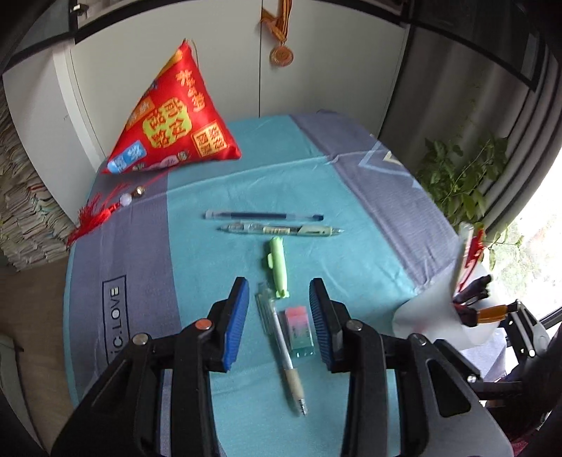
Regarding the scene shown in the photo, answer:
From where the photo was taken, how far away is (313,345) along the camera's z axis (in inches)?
6.70

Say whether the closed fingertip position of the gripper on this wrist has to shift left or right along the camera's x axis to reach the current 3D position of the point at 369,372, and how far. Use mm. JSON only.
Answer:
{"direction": "right", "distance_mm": 27}

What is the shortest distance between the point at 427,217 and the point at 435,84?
640 millimetres

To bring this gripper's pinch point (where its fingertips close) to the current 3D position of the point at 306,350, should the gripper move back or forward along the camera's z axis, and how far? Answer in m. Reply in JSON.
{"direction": "forward", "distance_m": 0.038}

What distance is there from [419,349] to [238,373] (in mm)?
158

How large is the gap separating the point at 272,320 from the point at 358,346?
13.7 cm

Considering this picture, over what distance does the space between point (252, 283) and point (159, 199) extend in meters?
0.180

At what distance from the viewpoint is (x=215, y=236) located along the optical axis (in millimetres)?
239

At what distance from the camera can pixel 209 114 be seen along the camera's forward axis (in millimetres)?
259

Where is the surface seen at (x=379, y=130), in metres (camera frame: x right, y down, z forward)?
(0.432, -0.440, 0.812)

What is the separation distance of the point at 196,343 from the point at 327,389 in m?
0.152

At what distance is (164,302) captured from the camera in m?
0.188

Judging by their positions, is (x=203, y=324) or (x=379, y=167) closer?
(x=203, y=324)

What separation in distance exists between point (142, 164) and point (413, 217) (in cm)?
39.7

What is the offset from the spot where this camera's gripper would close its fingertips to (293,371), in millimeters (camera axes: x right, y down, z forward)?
(10, 86, 25)

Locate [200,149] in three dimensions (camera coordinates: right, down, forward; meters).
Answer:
(-0.116, -0.114, 0.275)

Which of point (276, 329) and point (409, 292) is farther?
point (409, 292)

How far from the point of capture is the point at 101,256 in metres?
0.206

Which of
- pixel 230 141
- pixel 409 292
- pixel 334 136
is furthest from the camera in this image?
pixel 334 136

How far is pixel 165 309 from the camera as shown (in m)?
0.184

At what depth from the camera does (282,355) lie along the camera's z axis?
167mm

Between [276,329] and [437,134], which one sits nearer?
[276,329]

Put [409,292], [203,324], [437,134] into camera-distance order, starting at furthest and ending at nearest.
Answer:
[437,134], [409,292], [203,324]

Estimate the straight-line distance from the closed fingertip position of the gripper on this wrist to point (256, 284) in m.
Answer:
0.086

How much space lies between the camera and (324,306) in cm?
8.9

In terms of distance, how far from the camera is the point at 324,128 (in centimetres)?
40.0

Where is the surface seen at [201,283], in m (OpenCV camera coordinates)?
(-0.083, 0.055, 0.205)
